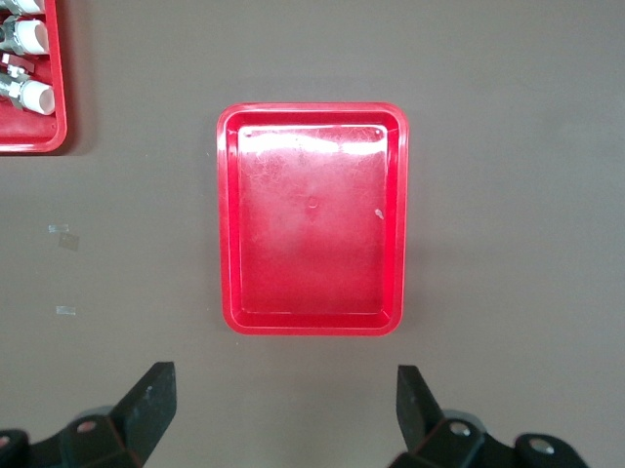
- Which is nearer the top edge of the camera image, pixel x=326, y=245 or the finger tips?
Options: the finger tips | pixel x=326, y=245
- pixel x=326, y=245
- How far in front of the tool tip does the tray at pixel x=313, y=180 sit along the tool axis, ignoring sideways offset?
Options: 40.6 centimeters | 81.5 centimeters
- 40.6 centimeters
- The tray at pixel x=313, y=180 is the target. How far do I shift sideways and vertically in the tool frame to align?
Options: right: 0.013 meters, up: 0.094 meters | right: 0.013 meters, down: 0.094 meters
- right: 0.013 meters, up: 0.094 meters
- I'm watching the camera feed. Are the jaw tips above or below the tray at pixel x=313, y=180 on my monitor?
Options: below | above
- below
